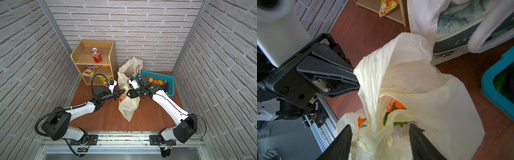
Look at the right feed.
Estimate the extra distance from the camera to the surface at (352,15) compared with the surface at (361,71). Give it in centimetres. Say it as you would aloud.
forty centimetres
Work out how far the surface at (306,80) is from the camera's viewpoint. Give it in centimetres. Say it as you would aloud.
twelve centimetres
Check: the surface at (285,68) nearer than 6.5 centimetres to camera? Reply YES or NO.
NO
